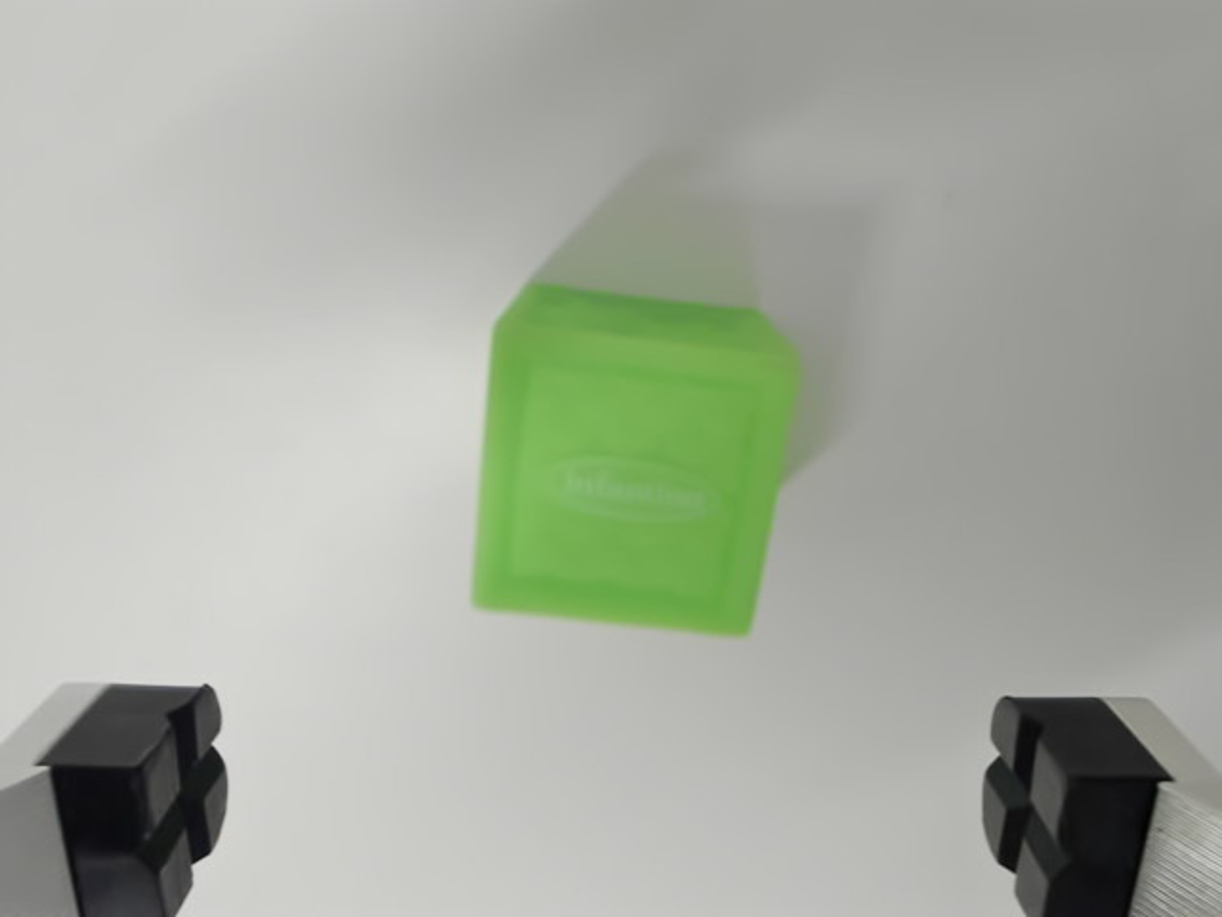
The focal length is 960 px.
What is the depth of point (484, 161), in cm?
20.6
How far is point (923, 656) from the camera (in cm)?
23.9
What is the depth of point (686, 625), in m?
0.183
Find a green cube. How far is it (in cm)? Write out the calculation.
Location: (638, 428)
Edges: (486, 442), (782, 475)
Apparent size = √((782 − 486)² + (475 − 442)²) = 298 px
Actual size ≈ 5.3 cm
Distance = focal length × actual size ÷ apparent size = 960 × 5.3 ÷ 298 = 17.1 cm
